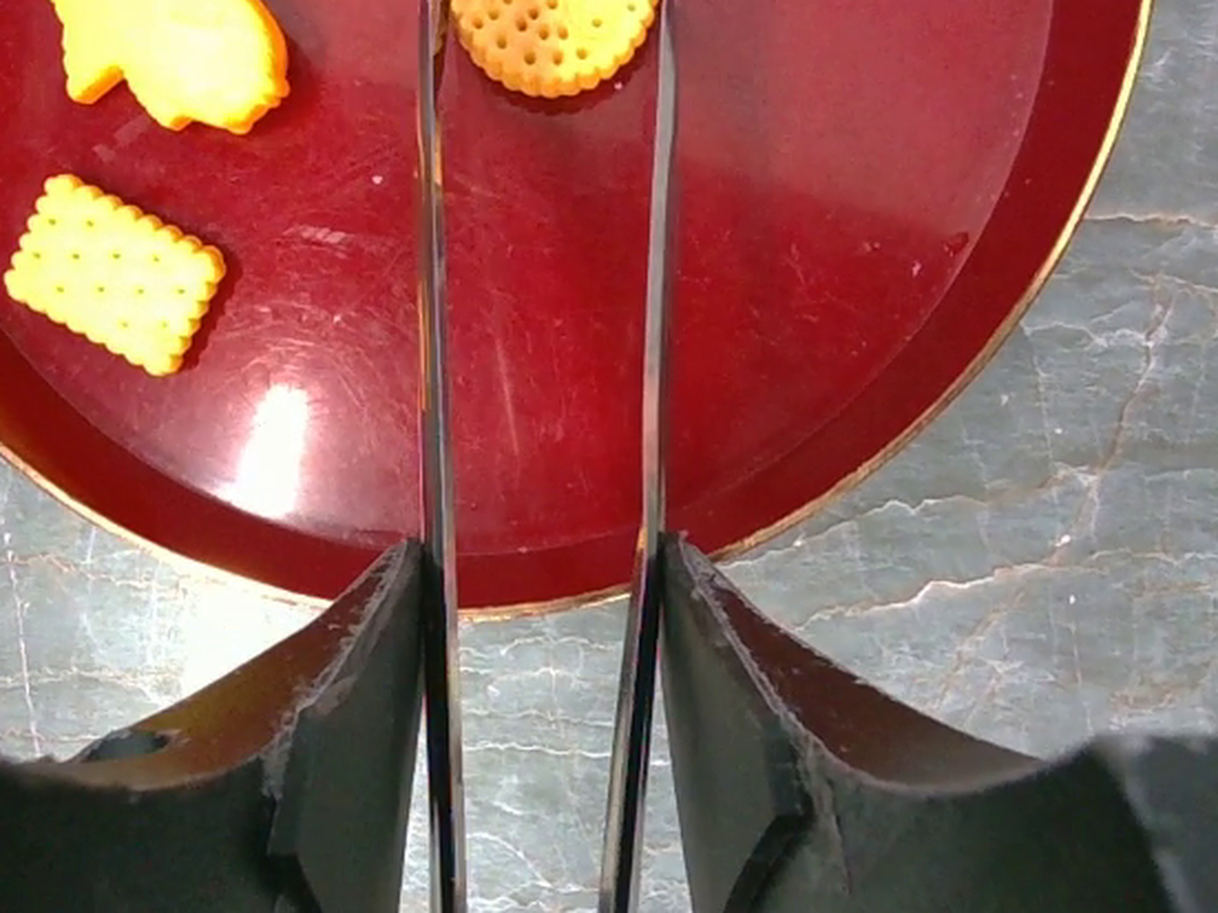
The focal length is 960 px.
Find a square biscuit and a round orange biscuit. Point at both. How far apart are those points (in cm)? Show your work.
Square biscuit: at (113, 275), depth ≈ 22.4 cm
Round orange biscuit: at (555, 1), depth ≈ 20.9 cm
Difference in the image plane ≈ 11.9 cm
Depth difference = 22.4 - 20.9 = 1.5 cm
Total distance = sqrt(difference in the image plane^2 + depth difference^2) = sqrt(11.9^2 + 1.5^2) = 12.0 cm
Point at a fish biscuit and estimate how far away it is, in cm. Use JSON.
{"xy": [171, 34], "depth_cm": 21.1}
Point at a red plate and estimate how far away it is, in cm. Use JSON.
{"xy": [863, 257], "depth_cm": 22.3}
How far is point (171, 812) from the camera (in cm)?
4.7
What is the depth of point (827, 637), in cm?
23.3
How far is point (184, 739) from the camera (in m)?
0.075
